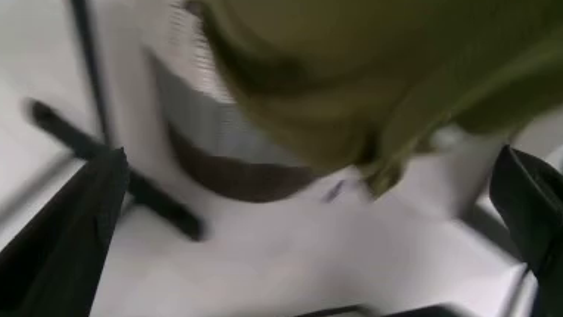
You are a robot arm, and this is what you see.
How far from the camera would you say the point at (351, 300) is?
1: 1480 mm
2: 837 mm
2
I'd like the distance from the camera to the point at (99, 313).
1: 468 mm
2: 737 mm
2
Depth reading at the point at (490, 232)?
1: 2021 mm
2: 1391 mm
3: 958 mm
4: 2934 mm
3
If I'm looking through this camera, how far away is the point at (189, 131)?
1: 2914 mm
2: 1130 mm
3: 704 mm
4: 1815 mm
3
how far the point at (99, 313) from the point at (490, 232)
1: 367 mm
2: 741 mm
2
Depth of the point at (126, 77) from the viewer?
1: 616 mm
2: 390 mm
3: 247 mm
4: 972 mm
4
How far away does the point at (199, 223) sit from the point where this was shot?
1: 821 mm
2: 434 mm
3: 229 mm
1
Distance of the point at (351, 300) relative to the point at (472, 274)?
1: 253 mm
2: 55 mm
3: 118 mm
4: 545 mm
1
